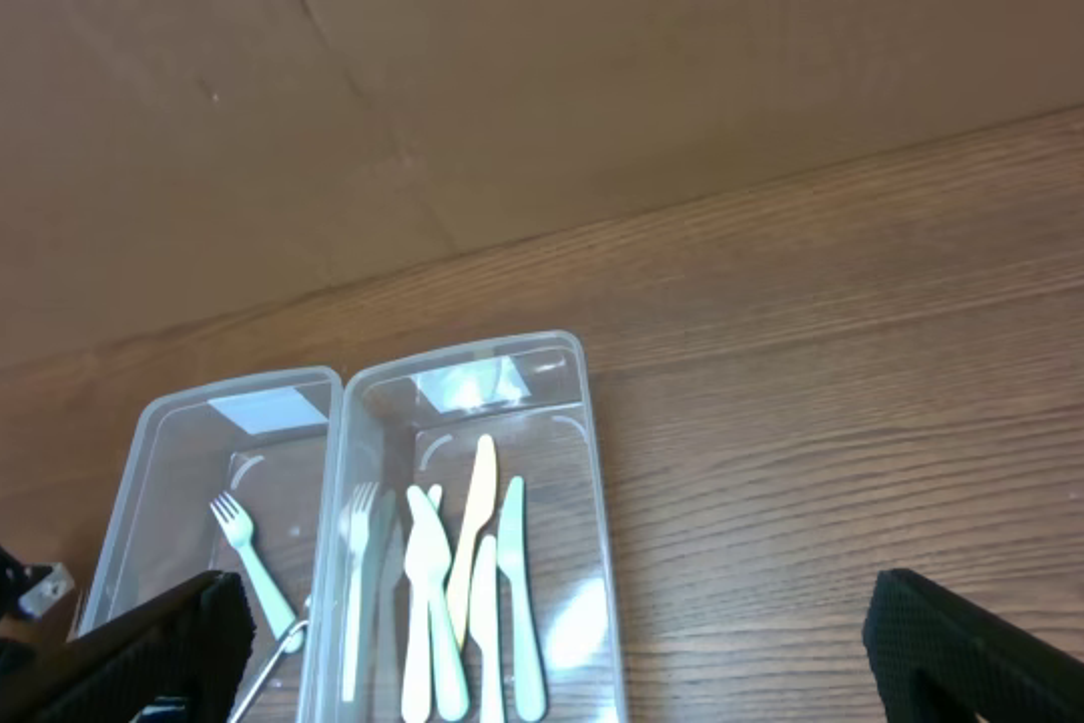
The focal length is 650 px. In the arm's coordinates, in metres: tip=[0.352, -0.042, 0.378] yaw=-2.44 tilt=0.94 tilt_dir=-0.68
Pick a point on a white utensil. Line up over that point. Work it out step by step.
White utensil: at (526, 665)
Going straight down, the gripper lands at: (694, 683)
Offset right in the picture: about -0.113 m
Offset up in the picture: about 0.012 m
Picture right, in the arm's axes = (cos(yaw), sin(yaw)) = (cos(-2.44), sin(-2.44)) = (-0.764, -0.645)
Picture up, in the arm's axes = (-sin(yaw), cos(yaw)) = (0.645, -0.764)
Move = offset right * picture right + offset up * picture up = -0.113 * (-0.764, -0.645) + 0.012 * (0.645, -0.764) = (0.094, 0.064) m
Goal = tip + move = (0.352, -0.042) + (0.094, 0.064) = (0.446, 0.022) m
Length of the move = sqrt(0.094^2 + 0.064^2) = 0.114 m
Lined up already (within 0.02 m)? 0.114 >= 0.02, so no
